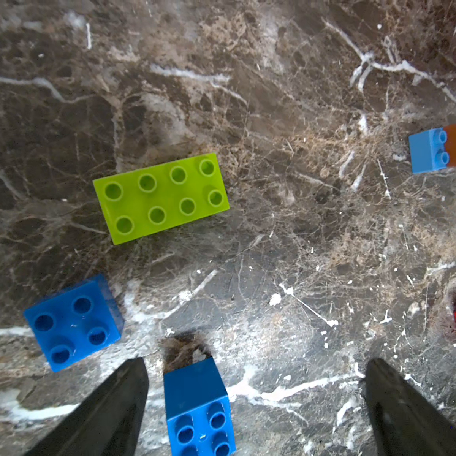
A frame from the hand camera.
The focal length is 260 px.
<question>Give the along-axis distance from the fingertip plane to the lime green oblong brick at x=154, y=198.
A) 2.5 inches
B) 1.8 inches</question>
<answer>A</answer>
<question>Which side would I find the lime green oblong brick at x=154, y=198 on relative to my fingers, left or right?
A) left
B) right</question>
<answer>A</answer>
